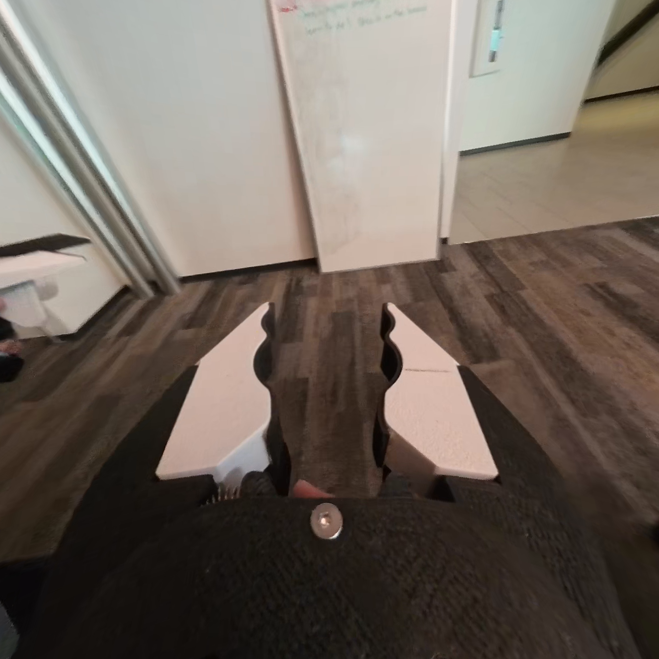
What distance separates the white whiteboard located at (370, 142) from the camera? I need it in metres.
1.625 m
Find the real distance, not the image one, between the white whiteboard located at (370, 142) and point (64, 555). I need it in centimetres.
196.6 cm
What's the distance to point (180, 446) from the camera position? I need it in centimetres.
6.7 cm
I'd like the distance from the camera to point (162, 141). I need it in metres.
1.713 m
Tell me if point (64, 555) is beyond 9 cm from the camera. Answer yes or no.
no
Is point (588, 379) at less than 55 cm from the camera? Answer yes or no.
no
